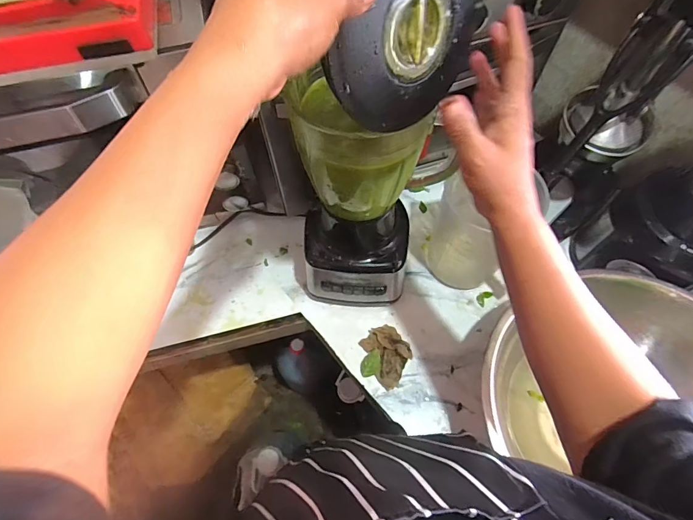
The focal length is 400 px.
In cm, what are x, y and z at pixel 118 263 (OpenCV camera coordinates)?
(-9.7, 0.2, 16.8)

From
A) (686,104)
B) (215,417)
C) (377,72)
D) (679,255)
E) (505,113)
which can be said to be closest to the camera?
(377,72)

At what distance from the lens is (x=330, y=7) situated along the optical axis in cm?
20.1

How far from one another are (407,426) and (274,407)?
747mm

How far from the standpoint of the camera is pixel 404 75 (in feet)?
0.986

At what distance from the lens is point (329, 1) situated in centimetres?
20.0

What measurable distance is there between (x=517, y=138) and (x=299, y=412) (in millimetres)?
1127

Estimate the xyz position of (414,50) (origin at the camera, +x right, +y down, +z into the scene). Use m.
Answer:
(0.049, -0.155, 0.297)

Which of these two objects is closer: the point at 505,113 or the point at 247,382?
the point at 505,113

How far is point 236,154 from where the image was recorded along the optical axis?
0.602m

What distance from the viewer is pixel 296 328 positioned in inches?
27.14

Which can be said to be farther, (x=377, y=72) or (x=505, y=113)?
(x=505, y=113)

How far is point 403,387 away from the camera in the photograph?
0.620m

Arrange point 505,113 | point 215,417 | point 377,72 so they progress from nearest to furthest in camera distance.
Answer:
point 377,72, point 505,113, point 215,417

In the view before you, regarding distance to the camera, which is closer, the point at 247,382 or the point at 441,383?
the point at 441,383

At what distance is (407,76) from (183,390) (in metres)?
0.902

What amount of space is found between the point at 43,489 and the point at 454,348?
57.1 centimetres

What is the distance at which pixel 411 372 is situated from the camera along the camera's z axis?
0.629 meters

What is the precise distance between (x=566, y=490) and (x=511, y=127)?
0.244 m

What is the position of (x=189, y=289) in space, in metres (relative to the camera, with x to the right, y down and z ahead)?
(-0.270, 0.050, 0.679)

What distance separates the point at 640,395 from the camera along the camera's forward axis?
1.003ft

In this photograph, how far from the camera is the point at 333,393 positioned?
3.475ft

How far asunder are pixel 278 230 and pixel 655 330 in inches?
22.98
